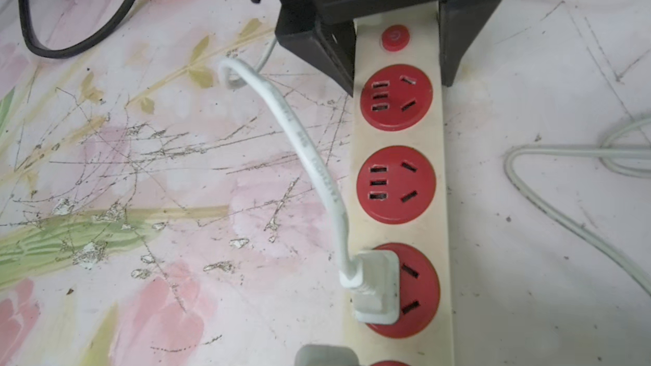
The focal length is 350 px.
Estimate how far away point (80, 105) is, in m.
0.305
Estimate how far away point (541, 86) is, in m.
0.195
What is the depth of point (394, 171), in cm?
16.8
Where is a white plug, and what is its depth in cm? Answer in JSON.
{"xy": [375, 285], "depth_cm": 13.6}
